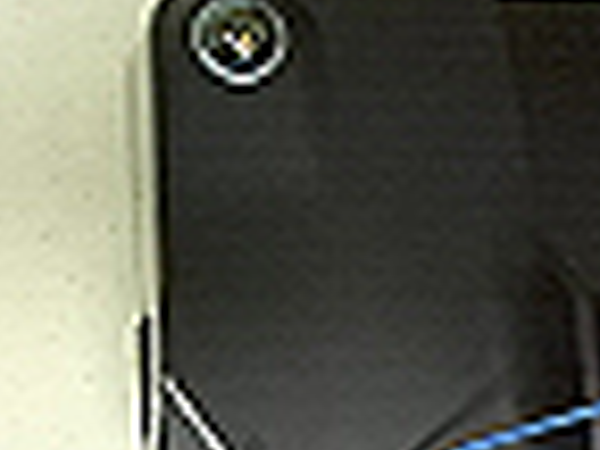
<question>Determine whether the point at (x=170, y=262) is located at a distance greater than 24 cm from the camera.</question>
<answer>yes</answer>
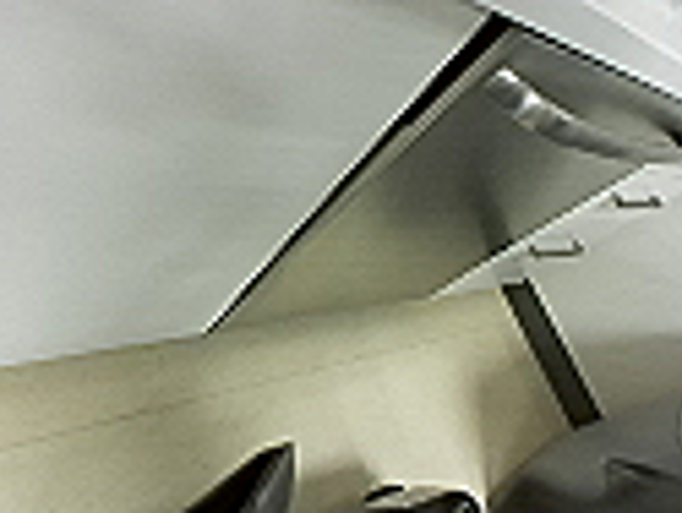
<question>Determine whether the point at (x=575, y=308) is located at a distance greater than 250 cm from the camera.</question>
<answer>no</answer>
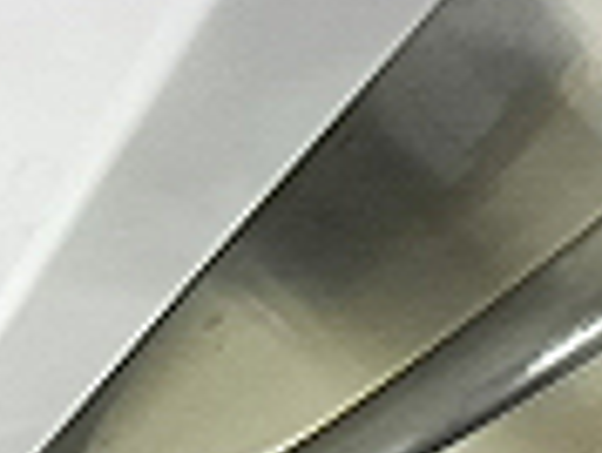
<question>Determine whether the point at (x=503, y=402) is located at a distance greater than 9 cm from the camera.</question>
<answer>yes</answer>
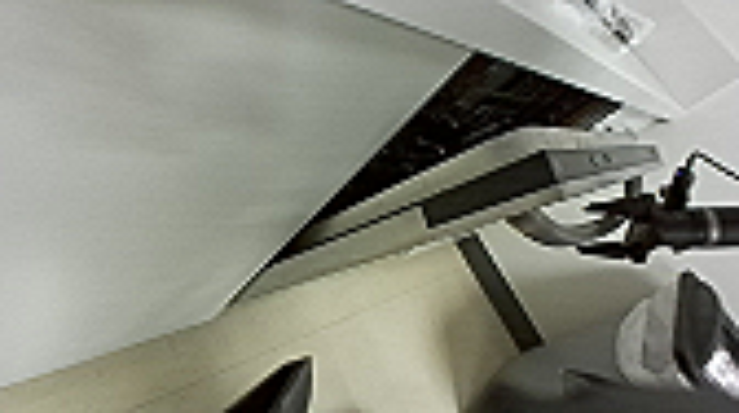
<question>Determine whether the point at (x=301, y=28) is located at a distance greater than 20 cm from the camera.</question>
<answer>yes</answer>
